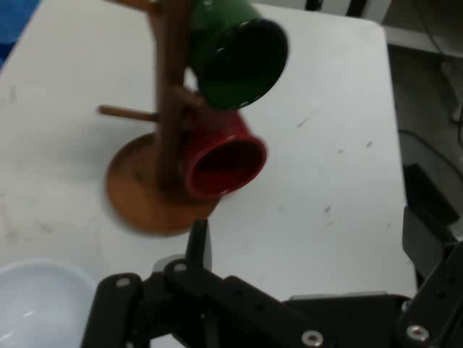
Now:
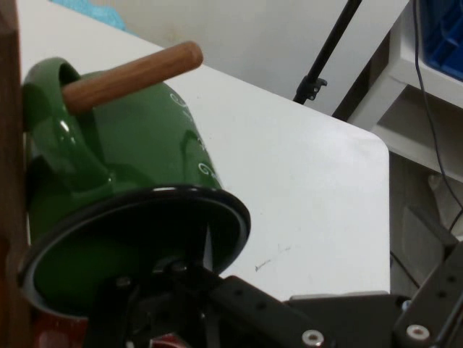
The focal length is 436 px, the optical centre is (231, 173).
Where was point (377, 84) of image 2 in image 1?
out of view
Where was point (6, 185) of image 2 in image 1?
[184, 37]
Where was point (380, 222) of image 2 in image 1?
[384, 81]
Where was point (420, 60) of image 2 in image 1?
out of view
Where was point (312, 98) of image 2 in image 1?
[319, 8]
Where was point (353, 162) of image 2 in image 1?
[357, 45]
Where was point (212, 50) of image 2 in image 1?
out of view
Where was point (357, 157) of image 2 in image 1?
[360, 41]
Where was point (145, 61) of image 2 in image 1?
out of view
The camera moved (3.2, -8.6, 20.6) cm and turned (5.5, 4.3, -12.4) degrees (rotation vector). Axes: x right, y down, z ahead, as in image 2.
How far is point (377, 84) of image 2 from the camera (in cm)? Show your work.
Same point in image 1: out of view, so can't triangulate
Estimated depth ≈ 102.0 cm
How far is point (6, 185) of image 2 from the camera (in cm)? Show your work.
Same point in image 1: (184, 37)
Lens distortion: small
Corrected for the turn = (184, 37) rotated by (-5.5, -4.3, 12.4) degrees = (178, 70)
Disparity in x = 178 − 6 = 172 px
Pixels from centre = 178 − 231 = -53 px
Depth = (focal length × move right − pixels from centre × move ahead) ÷ disparity = (436 × 3.2 − (-53) × 20.6) ÷ 172 = (1395.2 − (-1091.8)) ÷ 172 = 2487 ÷ 172 = 14.5 cm
